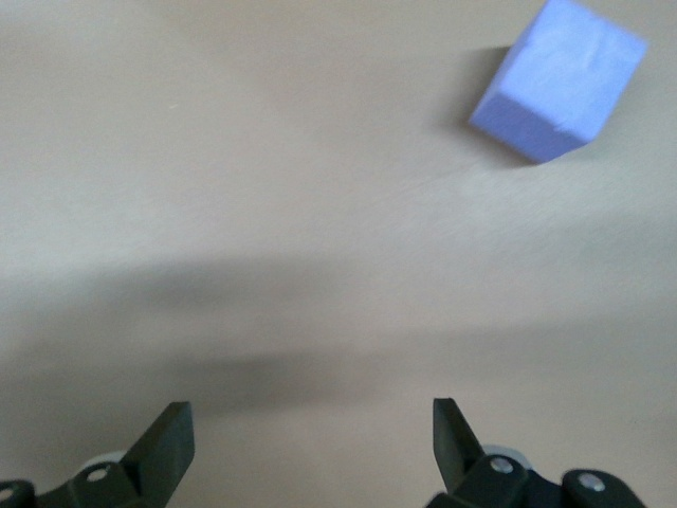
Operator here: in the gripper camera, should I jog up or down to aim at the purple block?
Up
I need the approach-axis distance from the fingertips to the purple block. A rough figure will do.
Around 8 centimeters
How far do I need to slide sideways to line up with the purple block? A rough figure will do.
Right by 13 centimeters
